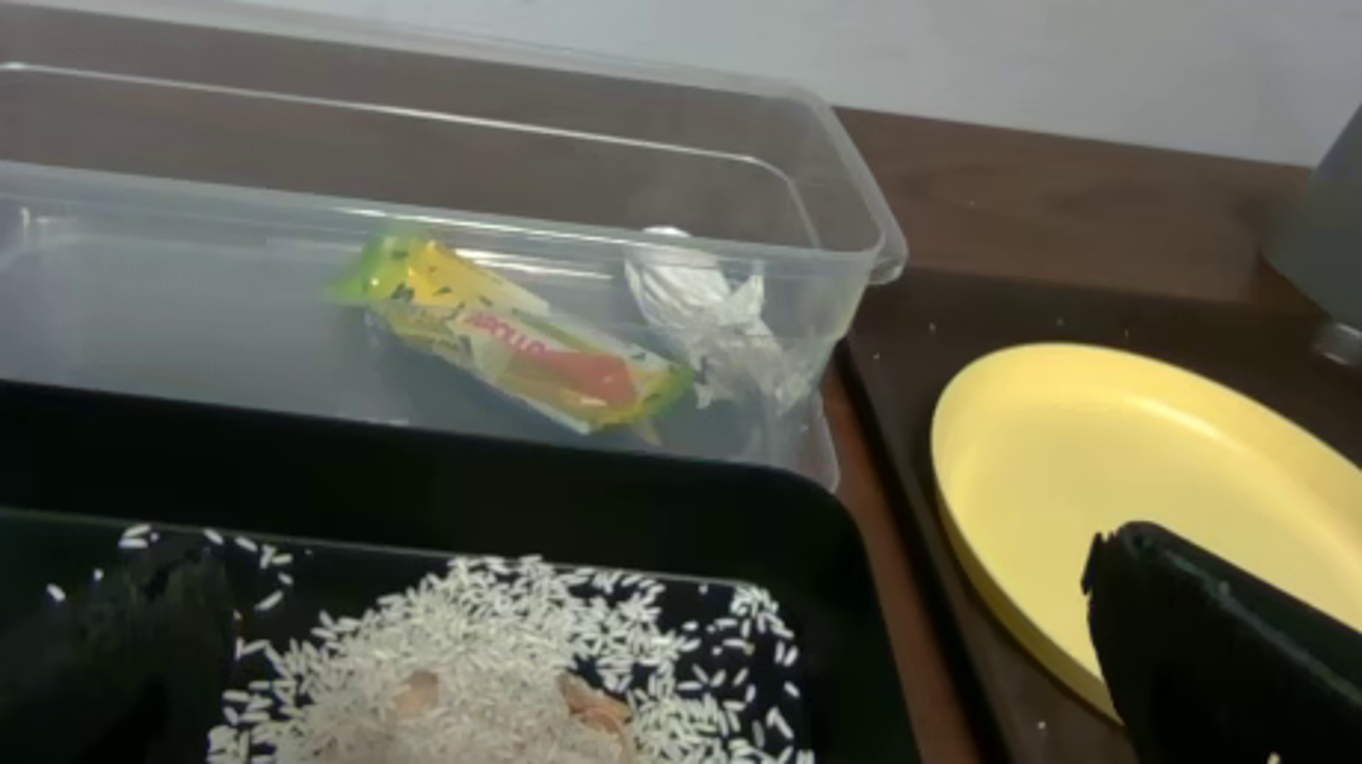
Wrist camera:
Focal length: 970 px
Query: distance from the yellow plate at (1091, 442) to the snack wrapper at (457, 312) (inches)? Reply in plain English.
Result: ~10.2 inches
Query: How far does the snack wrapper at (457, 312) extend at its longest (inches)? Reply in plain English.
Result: 4.0 inches end to end.
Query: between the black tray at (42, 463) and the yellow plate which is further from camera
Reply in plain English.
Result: The yellow plate is deeper.
